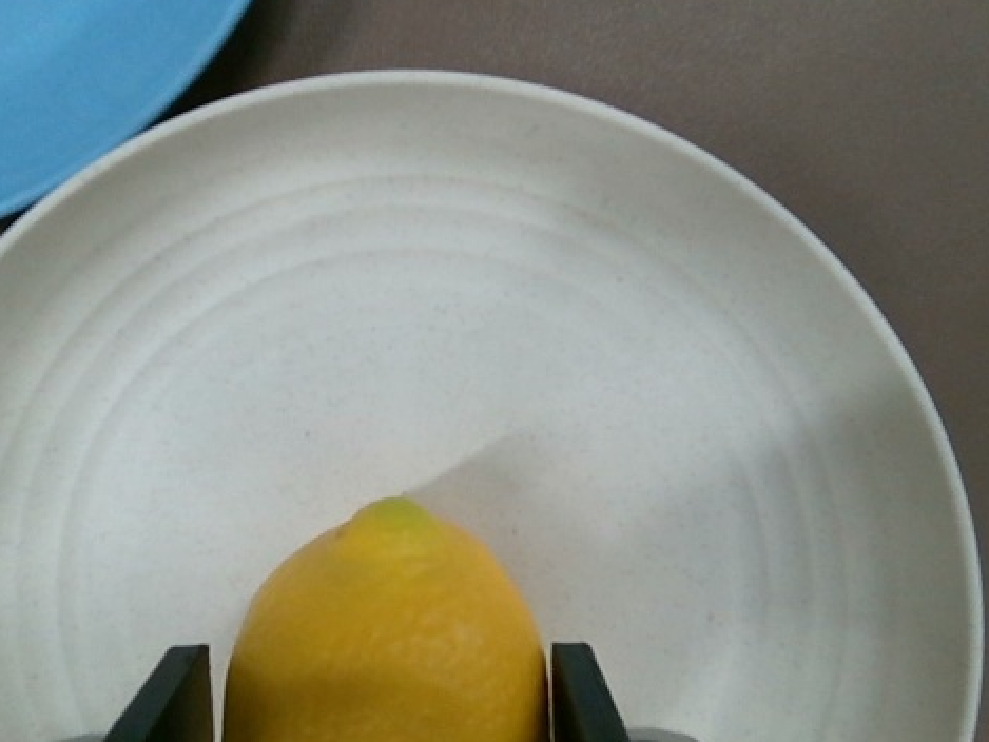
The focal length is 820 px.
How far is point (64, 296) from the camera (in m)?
0.160
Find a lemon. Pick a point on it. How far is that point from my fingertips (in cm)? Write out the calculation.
Where the fingertips would meet: at (379, 675), depth ≈ 16.4 cm
Lemon: at (389, 724), depth ≈ 12.7 cm
Forward = object depth − fingertip depth = 12.7 − 16.4 = -3.7 cm
Right of the fingertips ≈ 0.4 cm
Down from the fingertips ≈ -0.6 cm
Total distance = √(forward² + right² + down²) = √((-3.7)² + 0.4² + (-0.6)²) = 3.8 cm
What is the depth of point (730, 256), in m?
0.157
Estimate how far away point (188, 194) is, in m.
0.157
